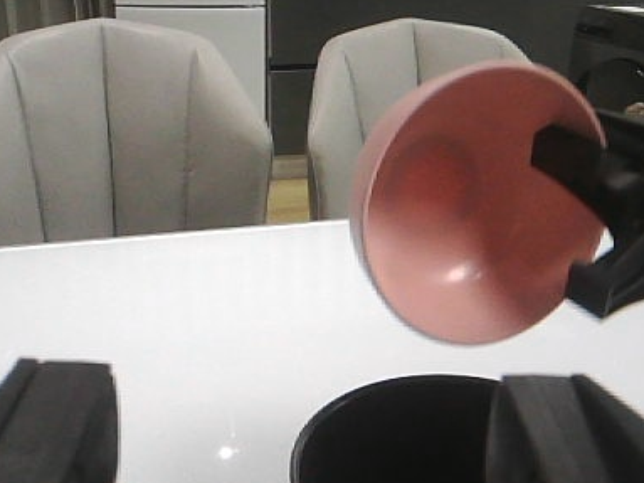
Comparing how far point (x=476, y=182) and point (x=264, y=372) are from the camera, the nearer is point (x=476, y=182).
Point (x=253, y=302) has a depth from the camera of 30 inches.
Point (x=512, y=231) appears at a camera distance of 16 inches.
